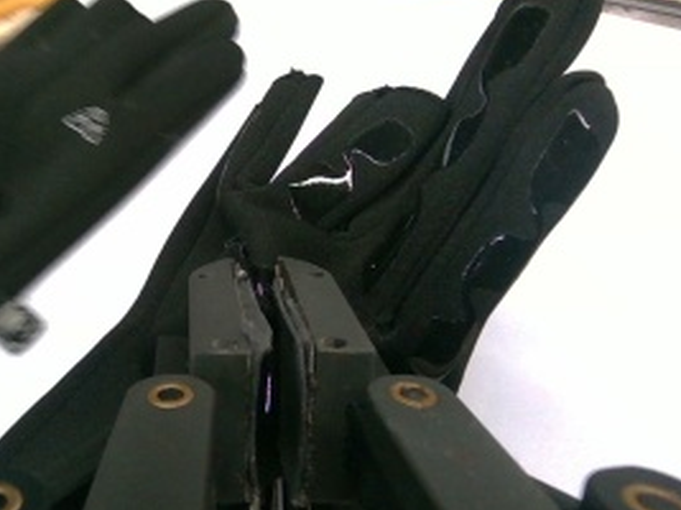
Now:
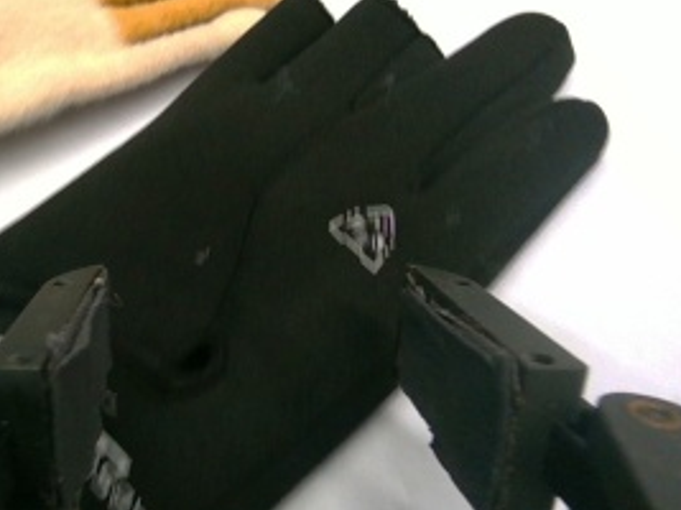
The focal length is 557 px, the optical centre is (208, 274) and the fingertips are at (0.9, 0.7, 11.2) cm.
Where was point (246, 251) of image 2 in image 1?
[15, 140]
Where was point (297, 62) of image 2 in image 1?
[54, 34]
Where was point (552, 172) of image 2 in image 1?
[206, 81]
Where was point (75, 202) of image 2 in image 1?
out of view
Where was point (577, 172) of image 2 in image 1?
[224, 81]
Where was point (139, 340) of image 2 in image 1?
out of view
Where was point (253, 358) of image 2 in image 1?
[21, 198]
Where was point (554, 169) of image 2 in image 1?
[208, 80]
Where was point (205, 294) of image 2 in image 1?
out of view
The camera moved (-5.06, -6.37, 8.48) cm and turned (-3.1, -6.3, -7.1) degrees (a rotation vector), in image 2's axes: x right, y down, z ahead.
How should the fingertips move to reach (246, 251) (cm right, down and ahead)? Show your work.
Match in image 1: (15, 140)
Lens distortion: small
With the camera's turn undone = (15, 140) rotated by (3.1, 6.3, 7.1) degrees = (98, 93)
Parallax in y = 93 − 251 = -158 px
Pixels from centre = 93 − 274 = -181 px
Depth = (focal length × move down − pixels from centre × move ahead) ÷ parallax = (557 × (-6.37) − (-181) × 8.48) ÷ (-158) = (-3548.09 − (-1534.88)) ÷ (-158) = -2013.21 ÷ (-158) = 12.7 cm
Right of the camera = (x − centre x) × depth ÷ focal length = (246 − 208) × 12.7 ÷ 557 = 0.9 cm
Down from the camera = (y − centre y) × depth ÷ focal length = (251 − 274) × 12.7 ÷ 557 = -0.5 cm
From the fingertips = (right, down, depth) − fingertips = (0.9, -0.5, 12.7) − (0.9, 0.7, 11.2) = (0.0, -1.2, 1.5) cm
Between the fingers? no
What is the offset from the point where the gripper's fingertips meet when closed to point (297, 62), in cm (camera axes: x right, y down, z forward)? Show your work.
Match in image 1: (54, 34)
Lens distortion: small
With the camera's turn undone = (54, 34) rotated by (3.1, 6.3, 7.1) degrees = (148, -11)
Parallax in x = 148 − 297 = -149 px
Pixels from centre = 148 − 208 = -60 px
Depth = (focal length × move right − pixels from centre × move ahead) ÷ parallax = (557 × (-5.06) − (-60) × 8.48) ÷ (-149) = (-2818.42 − (-508.8)) ÷ (-149) = -2309.62 ÷ (-149) = 15.5 cm
Right of the camera = (x − centre x) × depth ÷ focal length = (297 − 208) × 15.5 ÷ 557 = 2.5 cm
Down from the camera = (y − centre y) × depth ÷ focal length = (62 − 274) × 15.5 ÷ 557 = -5.9 cm
From the fingertips = (right, down, depth) − fingertips = (2.5, -5.9, 15.5) − (0.9, 0.7, 11.2) = (1.6, -6.6, 4.3) cm
Between the fingers? no
